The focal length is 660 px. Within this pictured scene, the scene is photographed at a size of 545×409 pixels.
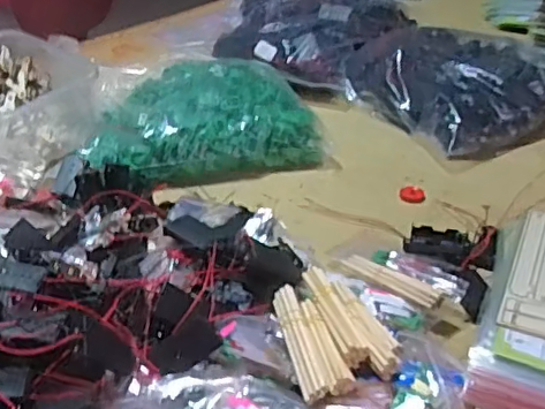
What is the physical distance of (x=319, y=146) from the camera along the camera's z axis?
883 mm

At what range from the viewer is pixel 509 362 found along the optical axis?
55.6cm

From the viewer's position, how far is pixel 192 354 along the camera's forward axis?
53.7 cm

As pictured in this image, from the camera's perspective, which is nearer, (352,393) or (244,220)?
(352,393)

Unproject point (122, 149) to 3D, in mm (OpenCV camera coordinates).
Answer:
(-192, -70, 821)

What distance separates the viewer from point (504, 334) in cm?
56.4

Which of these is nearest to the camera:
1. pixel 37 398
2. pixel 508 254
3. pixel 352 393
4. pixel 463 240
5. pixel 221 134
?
pixel 37 398

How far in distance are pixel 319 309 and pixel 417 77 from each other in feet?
1.56

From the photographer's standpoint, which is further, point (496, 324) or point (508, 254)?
point (508, 254)

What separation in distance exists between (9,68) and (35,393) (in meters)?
0.61

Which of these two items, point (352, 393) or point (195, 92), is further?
point (195, 92)

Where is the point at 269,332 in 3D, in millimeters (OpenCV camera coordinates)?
(-5, 108, 574)

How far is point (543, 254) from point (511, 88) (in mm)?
332

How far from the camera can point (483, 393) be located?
558mm

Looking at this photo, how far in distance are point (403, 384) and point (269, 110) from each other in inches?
17.23

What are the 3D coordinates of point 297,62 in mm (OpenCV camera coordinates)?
(36, -219, 1026)

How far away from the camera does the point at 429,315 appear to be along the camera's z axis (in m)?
0.62

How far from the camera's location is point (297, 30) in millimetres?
1052

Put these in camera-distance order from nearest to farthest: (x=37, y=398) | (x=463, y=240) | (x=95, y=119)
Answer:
(x=37, y=398), (x=463, y=240), (x=95, y=119)

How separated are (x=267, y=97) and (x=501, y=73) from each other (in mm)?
307

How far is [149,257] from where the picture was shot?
0.61 meters

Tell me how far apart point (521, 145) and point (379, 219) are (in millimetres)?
260

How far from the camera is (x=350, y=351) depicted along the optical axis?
1.761 ft
